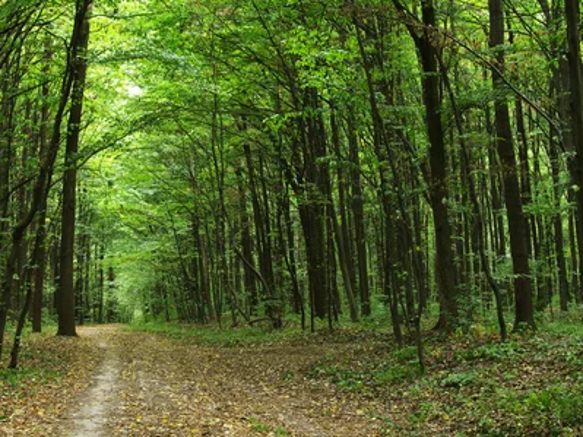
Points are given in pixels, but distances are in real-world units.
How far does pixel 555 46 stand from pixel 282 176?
13.6 metres

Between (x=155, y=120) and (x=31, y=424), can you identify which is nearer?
(x=31, y=424)

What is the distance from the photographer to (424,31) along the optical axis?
10.5 metres

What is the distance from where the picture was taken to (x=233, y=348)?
2087cm

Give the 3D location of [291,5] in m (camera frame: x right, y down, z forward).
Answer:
(0.02, -5.82, 16.59)

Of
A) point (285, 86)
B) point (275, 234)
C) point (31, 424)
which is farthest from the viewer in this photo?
point (275, 234)

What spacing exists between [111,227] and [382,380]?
32.2m

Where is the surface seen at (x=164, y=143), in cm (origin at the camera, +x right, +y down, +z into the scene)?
(-609, -357, 2935)

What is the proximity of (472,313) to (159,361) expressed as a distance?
1016 cm

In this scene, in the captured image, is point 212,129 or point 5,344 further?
point 212,129

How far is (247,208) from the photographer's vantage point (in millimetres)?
33378

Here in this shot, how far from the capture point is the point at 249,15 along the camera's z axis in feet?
58.6

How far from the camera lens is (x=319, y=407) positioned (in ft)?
37.9

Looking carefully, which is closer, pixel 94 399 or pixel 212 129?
pixel 94 399

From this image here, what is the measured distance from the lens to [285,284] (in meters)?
33.6

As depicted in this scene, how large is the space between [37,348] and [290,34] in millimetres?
12182

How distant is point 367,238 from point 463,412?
16.9 m

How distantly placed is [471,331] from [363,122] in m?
6.33

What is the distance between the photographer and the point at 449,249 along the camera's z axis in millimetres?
15396

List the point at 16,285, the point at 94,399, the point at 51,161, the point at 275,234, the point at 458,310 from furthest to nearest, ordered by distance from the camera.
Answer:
1. the point at 16,285
2. the point at 275,234
3. the point at 458,310
4. the point at 51,161
5. the point at 94,399

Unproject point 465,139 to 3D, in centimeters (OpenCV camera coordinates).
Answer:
(399, -181, 1365)

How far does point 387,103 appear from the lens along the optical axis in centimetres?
1635

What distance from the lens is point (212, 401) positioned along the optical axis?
457 inches
